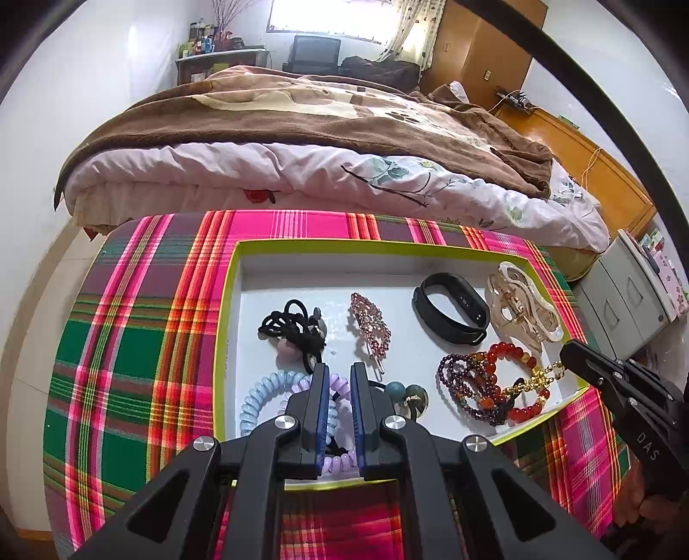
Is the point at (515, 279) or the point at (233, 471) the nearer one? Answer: point at (233, 471)
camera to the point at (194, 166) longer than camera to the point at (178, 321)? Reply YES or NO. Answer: YES
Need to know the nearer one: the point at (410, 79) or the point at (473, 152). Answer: point at (473, 152)
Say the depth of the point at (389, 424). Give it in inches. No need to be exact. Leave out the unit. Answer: 3
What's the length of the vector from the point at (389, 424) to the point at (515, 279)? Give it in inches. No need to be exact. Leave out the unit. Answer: 8
